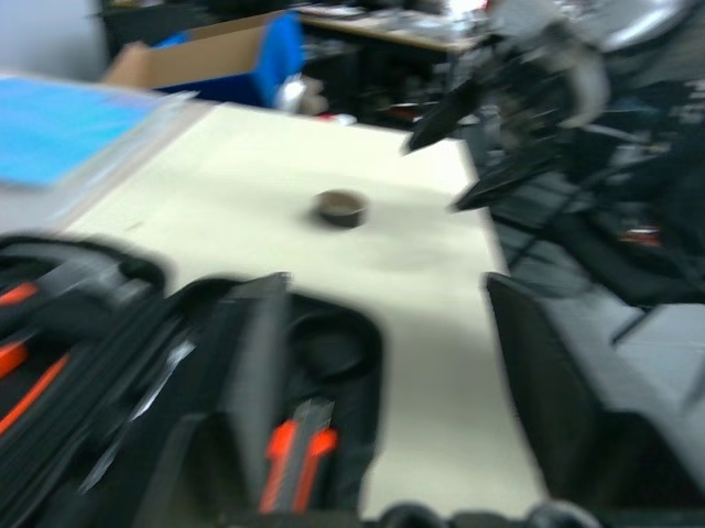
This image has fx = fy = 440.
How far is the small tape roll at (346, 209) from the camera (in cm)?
42.3
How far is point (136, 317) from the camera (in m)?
0.252
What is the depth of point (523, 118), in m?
0.288
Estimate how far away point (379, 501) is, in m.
0.215
